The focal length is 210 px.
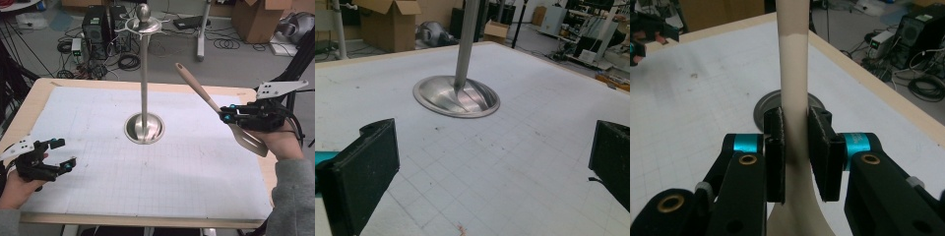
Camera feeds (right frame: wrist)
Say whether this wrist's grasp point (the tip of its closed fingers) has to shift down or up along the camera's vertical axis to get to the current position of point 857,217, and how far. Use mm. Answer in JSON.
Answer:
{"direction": "down", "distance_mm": 24}

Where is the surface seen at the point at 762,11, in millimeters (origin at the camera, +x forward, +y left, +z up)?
(2042, 244, 1030)

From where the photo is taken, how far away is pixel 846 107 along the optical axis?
454 mm

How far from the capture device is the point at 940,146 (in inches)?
15.49

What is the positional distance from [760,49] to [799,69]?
54.4 centimetres

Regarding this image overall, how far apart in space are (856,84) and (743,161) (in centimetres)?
47.9

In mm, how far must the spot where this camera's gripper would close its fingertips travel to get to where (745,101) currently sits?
361

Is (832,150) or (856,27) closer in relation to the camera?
(832,150)

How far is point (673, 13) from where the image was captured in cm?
201.5

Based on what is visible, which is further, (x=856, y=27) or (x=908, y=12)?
(x=908, y=12)

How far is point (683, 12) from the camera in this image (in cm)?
176.8

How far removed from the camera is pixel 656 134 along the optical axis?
0.39 m

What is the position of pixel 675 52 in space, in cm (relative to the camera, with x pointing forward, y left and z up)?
(58.6, 31.8, 18.6)

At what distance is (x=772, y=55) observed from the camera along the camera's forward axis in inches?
23.02

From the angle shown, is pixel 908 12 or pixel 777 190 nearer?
pixel 777 190

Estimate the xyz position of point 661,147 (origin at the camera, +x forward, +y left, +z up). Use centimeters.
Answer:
(37.3, 23.0, -5.5)

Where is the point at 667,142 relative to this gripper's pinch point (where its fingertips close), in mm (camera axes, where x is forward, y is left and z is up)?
(267, 222, -40)

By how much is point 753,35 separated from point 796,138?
623mm

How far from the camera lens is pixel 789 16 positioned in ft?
0.28

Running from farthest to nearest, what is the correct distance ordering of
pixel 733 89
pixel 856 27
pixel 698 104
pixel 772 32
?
pixel 856 27, pixel 772 32, pixel 733 89, pixel 698 104

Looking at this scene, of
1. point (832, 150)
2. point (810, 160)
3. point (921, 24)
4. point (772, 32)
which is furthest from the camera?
point (921, 24)

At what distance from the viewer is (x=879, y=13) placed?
233.1 centimetres

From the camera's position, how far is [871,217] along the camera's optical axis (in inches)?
2.32

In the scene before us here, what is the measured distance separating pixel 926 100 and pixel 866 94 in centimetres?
121.8

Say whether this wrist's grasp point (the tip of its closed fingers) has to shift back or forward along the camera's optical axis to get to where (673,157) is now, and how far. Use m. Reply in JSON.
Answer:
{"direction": "forward", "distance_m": 0.248}

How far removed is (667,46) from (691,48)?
79 millimetres

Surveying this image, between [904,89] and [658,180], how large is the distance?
1.59 meters
